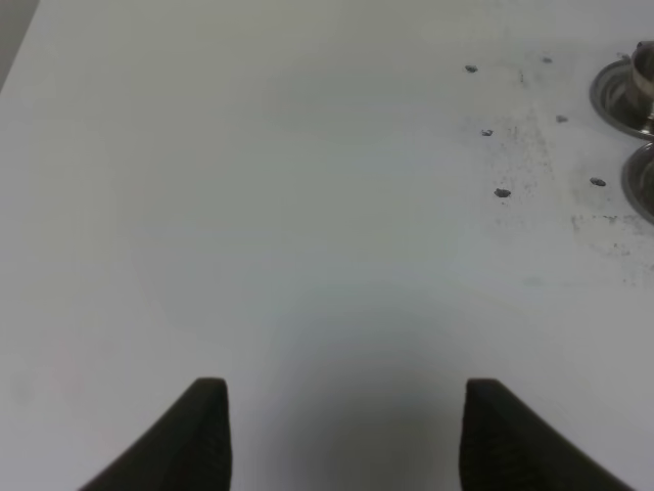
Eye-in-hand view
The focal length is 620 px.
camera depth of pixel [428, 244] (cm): 42.6
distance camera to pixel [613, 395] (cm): 36.1
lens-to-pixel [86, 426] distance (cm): 35.8
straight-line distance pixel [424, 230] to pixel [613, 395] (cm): 15.6
